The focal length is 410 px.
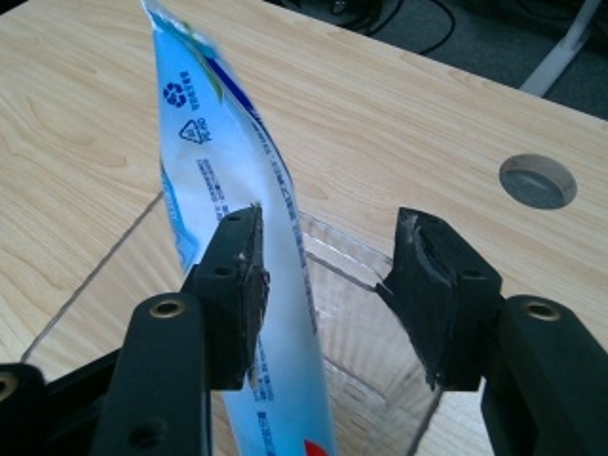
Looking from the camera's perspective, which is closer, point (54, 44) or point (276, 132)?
point (276, 132)

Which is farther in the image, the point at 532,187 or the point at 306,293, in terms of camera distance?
the point at 532,187

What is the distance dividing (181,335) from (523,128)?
0.32 metres

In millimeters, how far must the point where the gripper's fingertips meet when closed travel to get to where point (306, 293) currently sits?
20

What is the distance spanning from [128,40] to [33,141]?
0.14 m

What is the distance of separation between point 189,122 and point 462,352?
0.285ft

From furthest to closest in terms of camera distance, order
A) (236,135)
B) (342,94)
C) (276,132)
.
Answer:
(342,94)
(276,132)
(236,135)

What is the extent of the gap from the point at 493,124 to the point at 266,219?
27.0 cm

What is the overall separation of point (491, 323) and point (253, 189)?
62mm

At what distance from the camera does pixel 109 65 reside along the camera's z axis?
38.2cm

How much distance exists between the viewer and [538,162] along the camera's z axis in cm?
29.6

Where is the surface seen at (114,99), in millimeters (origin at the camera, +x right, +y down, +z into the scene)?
(-164, -111, 354)

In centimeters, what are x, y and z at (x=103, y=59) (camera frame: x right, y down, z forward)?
(-19.1, -16.0, 38.7)

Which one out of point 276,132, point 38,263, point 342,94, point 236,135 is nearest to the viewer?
point 236,135

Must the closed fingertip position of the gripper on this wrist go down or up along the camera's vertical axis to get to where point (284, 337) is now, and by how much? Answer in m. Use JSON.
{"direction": "down", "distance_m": 0.027}

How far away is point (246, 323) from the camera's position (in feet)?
0.25

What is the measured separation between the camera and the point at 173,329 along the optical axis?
0.06 m

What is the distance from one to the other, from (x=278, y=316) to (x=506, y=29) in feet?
5.56

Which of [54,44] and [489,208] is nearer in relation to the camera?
[489,208]

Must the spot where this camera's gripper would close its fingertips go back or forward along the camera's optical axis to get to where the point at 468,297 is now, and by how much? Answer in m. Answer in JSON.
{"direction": "back", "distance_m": 0.038}

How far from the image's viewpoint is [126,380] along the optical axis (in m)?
0.05

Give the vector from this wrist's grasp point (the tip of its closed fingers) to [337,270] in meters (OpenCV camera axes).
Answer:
(0.005, 0.009, 0.037)

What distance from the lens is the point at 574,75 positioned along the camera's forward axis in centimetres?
132.3

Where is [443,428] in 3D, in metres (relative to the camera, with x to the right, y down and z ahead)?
(0.069, 0.099, 0.204)

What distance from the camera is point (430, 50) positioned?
1421 millimetres

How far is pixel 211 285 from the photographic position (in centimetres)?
7.3

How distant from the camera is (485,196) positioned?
0.28 meters
